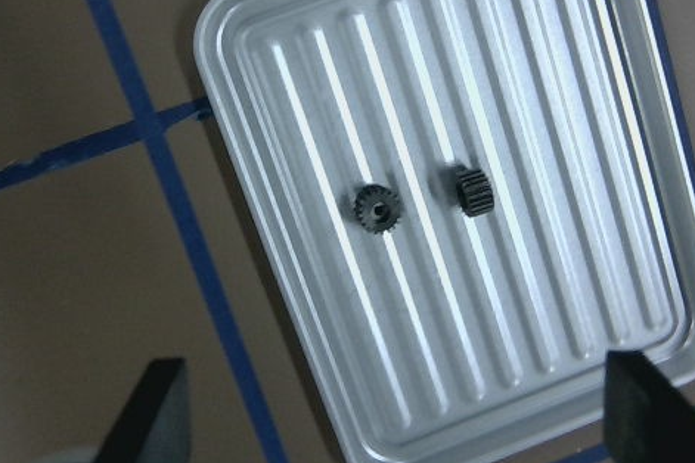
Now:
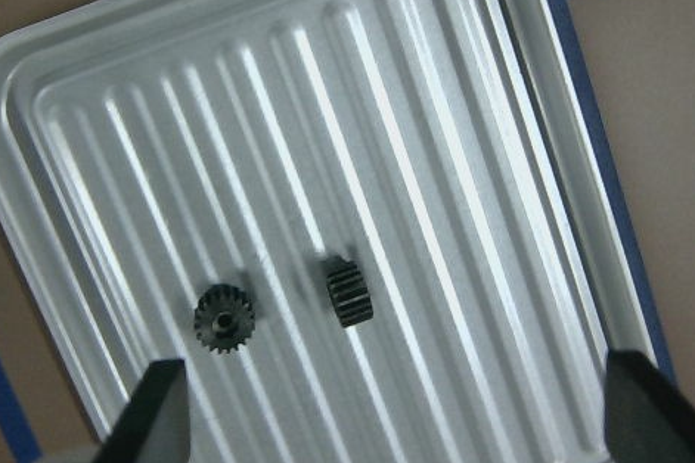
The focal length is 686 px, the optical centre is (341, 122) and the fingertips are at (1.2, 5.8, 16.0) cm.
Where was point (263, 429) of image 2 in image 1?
[400, 299]
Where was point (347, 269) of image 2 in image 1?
[475, 172]
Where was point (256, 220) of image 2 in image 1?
[401, 134]
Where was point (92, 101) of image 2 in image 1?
[284, 38]
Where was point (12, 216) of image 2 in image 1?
[228, 125]
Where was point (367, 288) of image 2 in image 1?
[489, 187]
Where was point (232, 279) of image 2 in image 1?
[381, 180]
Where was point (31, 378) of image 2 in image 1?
[227, 252]
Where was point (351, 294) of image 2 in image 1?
[480, 189]
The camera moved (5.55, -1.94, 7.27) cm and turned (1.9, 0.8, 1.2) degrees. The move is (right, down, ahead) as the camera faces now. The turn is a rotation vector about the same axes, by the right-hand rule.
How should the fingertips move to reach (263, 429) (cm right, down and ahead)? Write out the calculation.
Match in image 1: (400, 299)
Lens distortion: small
Without the rotation = (400, 299) rotated by (-1.9, -0.8, -1.2) degrees = (395, 322)
Disparity in x = 395 - 263 = 132 px
Pixels from centre = 395 - 341 = 54 px
Depth = (focal length * move right - pixels from centre * move ahead) / disparity = (686 * 5.55 - 54 * 7.27) / 132 = (3807.3 - 392.58) / 132 = 3414.72 / 132 = 25.9 cm
Right of the camera = (x - centre x) * depth / focal length = (263 - 341) * 25.9 / 686 = -2.9 cm
Down from the camera = (y - centre y) * depth / focal length = (429 - 122) * 25.9 / 686 = 11.6 cm
From the fingertips = (right, down, depth) - fingertips = (-2.9, 11.6, 25.9) - (1.2, 5.8, 16.0) = (-4.1, 5.8, 9.9) cm
If I closed now, would that point be between the fingertips? no
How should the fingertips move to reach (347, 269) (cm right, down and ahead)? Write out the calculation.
Match in image 1: (475, 172)
Lens distortion: small
Without the rotation = (475, 172) rotated by (-1.9, -0.8, -1.2) degrees = (467, 192)
Disparity in x = 467 - 347 = 120 px
Pixels from centre = 467 - 341 = 126 px
Depth = (focal length * move right - pixels from centre * move ahead) / disparity = (686 * 5.55 - 126 * 7.27) / 120 = (3807.3 - 916.02) / 120 = 2891.28 / 120 = 24.1 cm
Right of the camera = (x - centre x) * depth / focal length = (347 - 341) * 24.1 / 686 = 0.2 cm
Down from the camera = (y - centre y) * depth / focal length = (269 - 122) * 24.1 / 686 = 5.2 cm
From the fingertips = (right, down, depth) - fingertips = (0.2, 5.2, 24.1) - (1.2, 5.8, 16.0) = (-1.0, -0.6, 8.1) cm
If I closed now, would that point be between the fingertips? no
